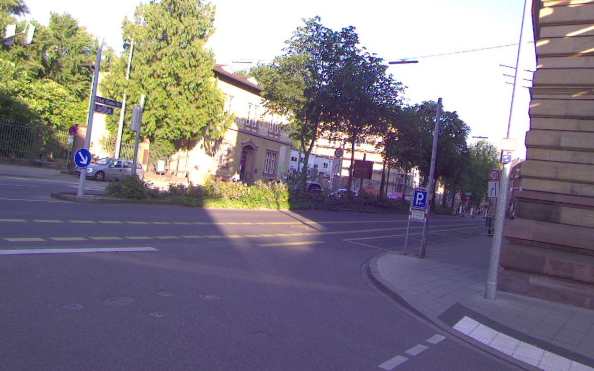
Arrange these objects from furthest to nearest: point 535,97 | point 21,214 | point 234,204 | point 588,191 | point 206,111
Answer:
1. point 206,111
2. point 234,204
3. point 21,214
4. point 535,97
5. point 588,191

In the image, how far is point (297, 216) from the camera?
20.7m

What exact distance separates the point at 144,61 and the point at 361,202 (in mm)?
19732

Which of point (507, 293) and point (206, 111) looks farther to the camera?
point (206, 111)

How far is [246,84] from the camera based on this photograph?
46.2 meters

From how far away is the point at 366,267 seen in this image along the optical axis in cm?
1039

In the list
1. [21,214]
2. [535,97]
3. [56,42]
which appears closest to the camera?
[535,97]

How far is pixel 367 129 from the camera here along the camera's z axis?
3061 cm

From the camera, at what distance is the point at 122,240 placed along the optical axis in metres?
9.10

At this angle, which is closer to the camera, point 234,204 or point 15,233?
point 15,233

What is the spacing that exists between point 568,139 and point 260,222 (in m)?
10.6

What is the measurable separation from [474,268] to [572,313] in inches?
153

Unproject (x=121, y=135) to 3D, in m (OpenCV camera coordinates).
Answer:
(-13.19, -3.64, 36.19)

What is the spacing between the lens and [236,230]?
1332 centimetres

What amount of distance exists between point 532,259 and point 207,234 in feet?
23.9

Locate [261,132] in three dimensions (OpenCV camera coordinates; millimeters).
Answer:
(-3803, -5532, 51334)

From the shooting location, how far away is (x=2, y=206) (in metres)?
11.3

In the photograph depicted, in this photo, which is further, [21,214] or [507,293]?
[21,214]

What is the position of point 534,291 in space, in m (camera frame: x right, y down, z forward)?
(4.11, 1.77, 7.80)

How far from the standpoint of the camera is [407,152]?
135 ft

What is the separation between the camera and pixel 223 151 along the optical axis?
46.4m

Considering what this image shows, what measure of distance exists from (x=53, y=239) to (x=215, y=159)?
37.6m

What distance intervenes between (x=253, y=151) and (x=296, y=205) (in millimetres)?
27304
